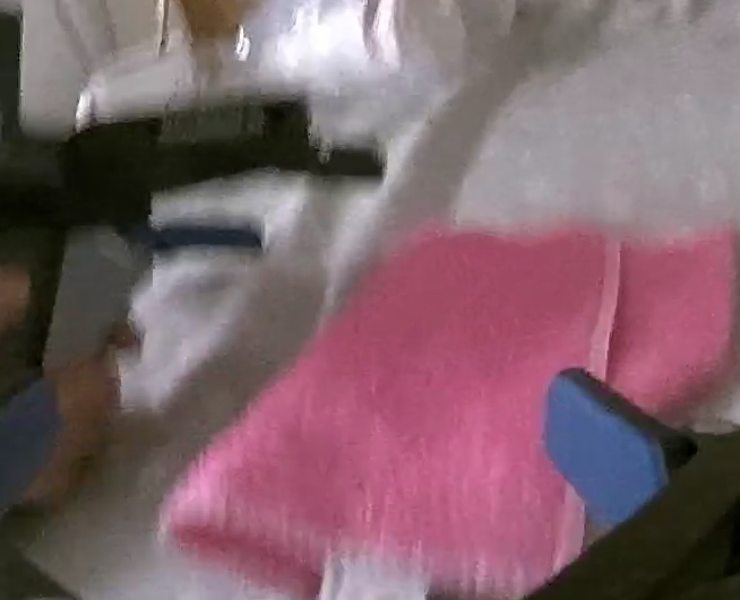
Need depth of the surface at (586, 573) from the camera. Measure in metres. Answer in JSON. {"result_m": 0.07}
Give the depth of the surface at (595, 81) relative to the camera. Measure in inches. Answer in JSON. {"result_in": 18}
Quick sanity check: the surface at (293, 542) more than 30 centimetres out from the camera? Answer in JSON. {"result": false}
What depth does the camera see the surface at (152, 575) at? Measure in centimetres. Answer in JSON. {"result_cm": 25}
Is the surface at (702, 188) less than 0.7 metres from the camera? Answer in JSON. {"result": true}
